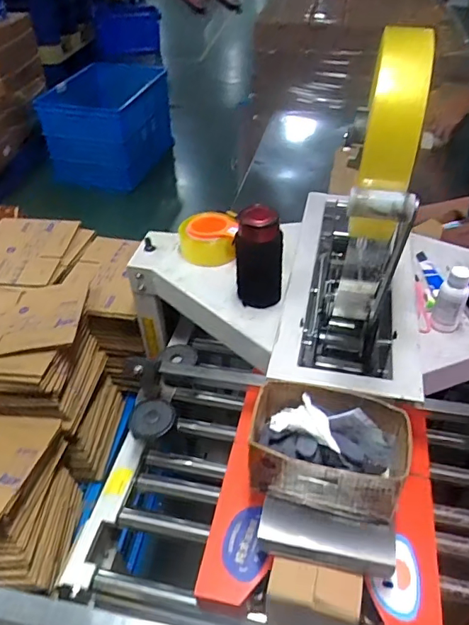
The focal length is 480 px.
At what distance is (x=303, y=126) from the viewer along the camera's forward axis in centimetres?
233.0

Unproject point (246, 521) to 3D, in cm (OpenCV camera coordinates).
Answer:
(1.7, 29.4, 68.0)

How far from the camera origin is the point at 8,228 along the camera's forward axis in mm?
1281

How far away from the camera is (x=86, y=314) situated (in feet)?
3.51

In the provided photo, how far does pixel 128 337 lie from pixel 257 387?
48.5 centimetres

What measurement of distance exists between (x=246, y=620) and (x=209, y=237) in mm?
627

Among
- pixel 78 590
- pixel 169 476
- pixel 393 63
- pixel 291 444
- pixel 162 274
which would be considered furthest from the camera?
pixel 162 274

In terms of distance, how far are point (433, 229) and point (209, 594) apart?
1.06 meters

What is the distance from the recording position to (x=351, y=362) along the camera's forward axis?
0.81 meters

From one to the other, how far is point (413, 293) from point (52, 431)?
72.0 centimetres

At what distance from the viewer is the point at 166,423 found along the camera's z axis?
782mm

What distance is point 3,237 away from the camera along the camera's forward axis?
1.27m

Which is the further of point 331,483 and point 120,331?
point 120,331

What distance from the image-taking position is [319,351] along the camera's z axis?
81.8 centimetres

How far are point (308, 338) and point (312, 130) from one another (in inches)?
76.82

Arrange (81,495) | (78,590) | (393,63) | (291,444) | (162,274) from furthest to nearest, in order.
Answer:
(81,495) → (162,274) → (78,590) → (291,444) → (393,63)

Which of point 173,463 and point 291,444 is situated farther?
point 173,463

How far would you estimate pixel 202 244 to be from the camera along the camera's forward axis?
36.50 inches

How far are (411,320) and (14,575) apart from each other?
2.569 feet

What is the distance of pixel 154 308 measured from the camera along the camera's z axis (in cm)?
99.3

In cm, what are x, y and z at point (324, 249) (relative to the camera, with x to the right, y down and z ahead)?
(21.0, -14.7, 112.7)

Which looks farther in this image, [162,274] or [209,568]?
[162,274]

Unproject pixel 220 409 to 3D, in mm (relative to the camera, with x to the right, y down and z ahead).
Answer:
(-27, 193, 959)
